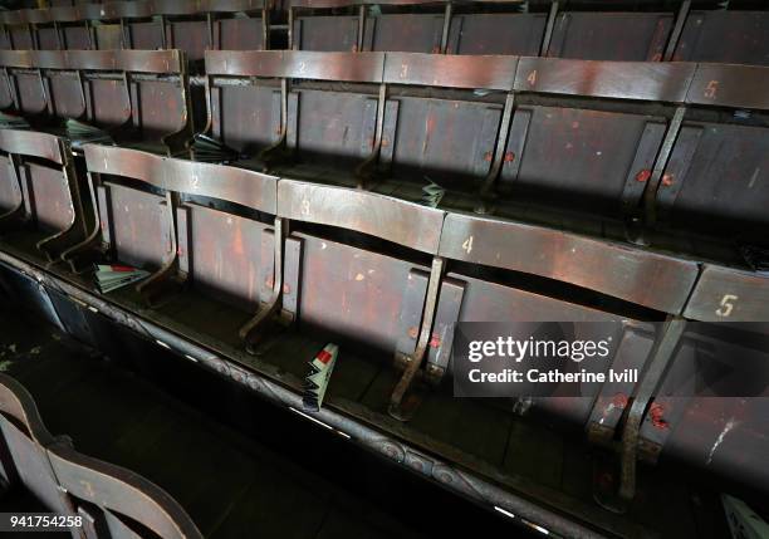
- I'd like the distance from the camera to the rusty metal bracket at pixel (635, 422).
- Roughly 843 millimetres.
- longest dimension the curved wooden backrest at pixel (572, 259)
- I'd guess 449 millimetres.
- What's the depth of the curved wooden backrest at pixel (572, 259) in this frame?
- Roughly 804 millimetres.
